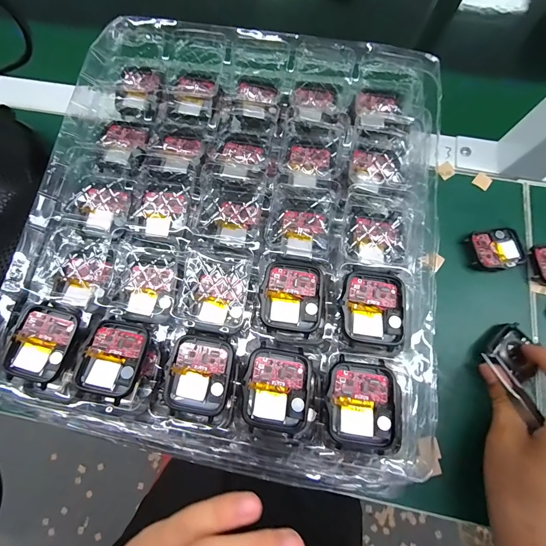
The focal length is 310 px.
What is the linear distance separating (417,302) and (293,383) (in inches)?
3.56

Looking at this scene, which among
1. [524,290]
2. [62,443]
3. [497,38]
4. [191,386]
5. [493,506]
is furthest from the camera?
[62,443]

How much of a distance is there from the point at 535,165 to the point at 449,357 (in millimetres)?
194

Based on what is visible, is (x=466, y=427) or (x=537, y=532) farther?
(x=466, y=427)

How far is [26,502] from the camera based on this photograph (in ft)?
2.594

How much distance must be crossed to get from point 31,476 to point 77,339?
98.5 centimetres

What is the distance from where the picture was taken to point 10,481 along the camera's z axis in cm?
79.2

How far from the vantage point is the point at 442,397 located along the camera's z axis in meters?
0.270

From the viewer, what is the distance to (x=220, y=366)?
186 mm

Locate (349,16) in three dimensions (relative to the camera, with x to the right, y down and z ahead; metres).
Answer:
(0.439, -1.527, 1.857)

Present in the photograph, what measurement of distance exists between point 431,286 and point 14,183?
33.1 cm

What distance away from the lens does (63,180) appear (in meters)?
0.210

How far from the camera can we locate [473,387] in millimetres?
265

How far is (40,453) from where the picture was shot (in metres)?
0.827

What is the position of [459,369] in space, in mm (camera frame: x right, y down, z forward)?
(153, 80, 274)

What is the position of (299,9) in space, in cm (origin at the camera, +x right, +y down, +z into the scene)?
(14.1, -152.9, 178.1)

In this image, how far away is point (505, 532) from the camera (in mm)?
210

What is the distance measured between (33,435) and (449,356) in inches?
42.82

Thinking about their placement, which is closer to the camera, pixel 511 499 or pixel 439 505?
pixel 511 499

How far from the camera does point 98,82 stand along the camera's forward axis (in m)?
0.228

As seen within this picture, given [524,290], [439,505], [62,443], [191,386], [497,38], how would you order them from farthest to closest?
[62,443] → [497,38] → [524,290] → [439,505] → [191,386]

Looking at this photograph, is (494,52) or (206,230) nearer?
(206,230)

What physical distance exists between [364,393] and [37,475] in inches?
42.09
